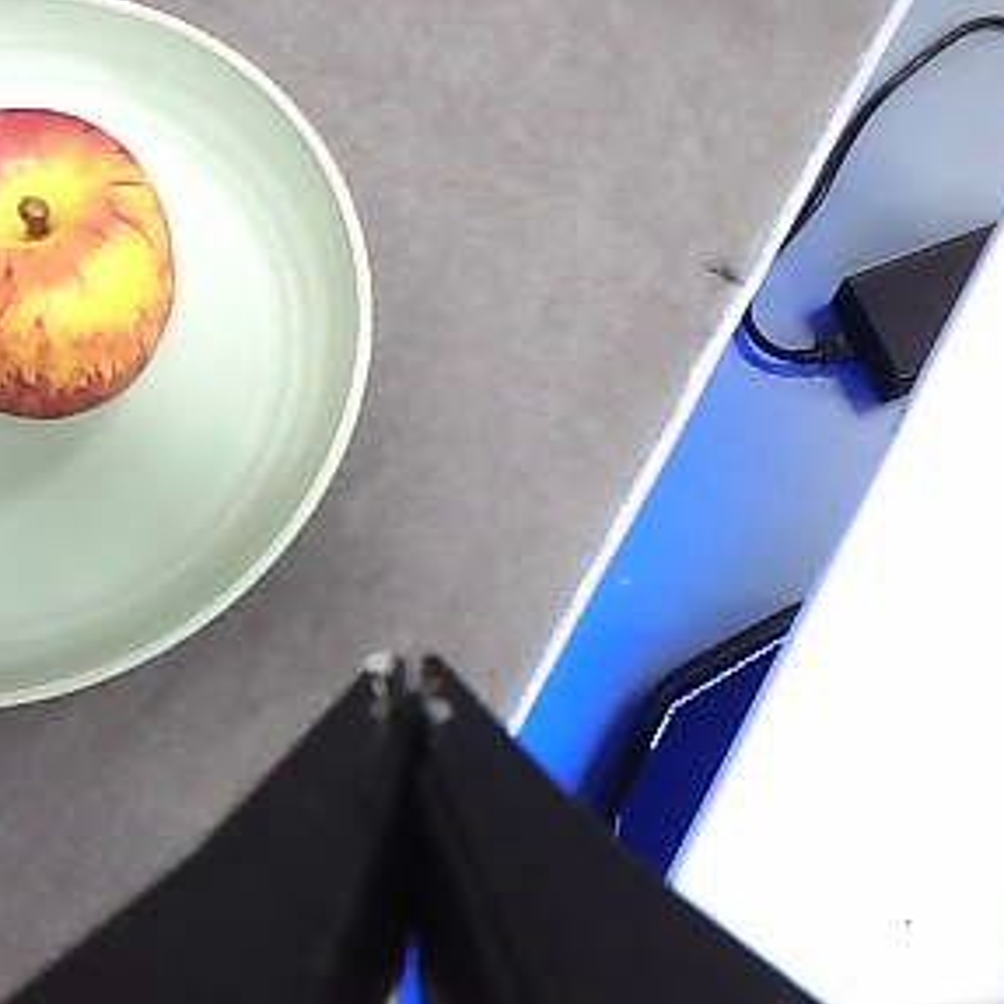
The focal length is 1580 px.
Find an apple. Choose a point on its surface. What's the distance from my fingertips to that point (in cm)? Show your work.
Where the fingertips would meet: at (406, 711), depth ≈ 13.3 cm
Apple: at (26, 239), depth ≈ 37.0 cm
Forward = object depth − fingertip depth = 37.0 − 13.3 = 23.7 cm
Right of the fingertips ≈ -8.9 cm
Down from the fingertips ≈ -6.2 cm
Straight-line distance = √(forward² + right² + down²) = √(23.7² + (-8.9)² + (-6.2)²) = 26.1 cm
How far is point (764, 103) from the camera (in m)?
0.461
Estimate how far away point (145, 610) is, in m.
0.397
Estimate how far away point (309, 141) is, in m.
0.430
